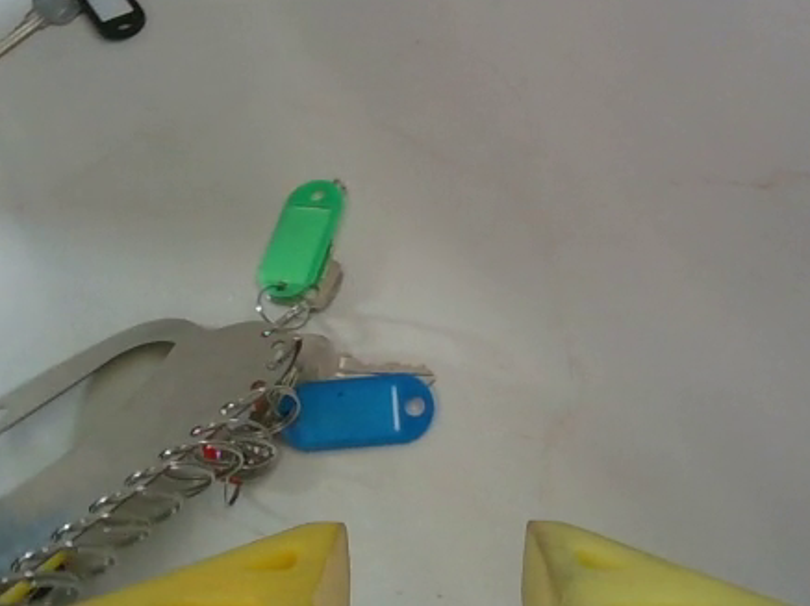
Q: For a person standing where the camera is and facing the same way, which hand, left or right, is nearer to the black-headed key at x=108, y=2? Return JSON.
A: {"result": "left"}
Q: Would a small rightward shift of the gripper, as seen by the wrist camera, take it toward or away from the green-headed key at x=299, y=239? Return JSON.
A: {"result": "away from"}
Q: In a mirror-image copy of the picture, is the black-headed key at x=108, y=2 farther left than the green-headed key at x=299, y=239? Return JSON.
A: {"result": "no"}
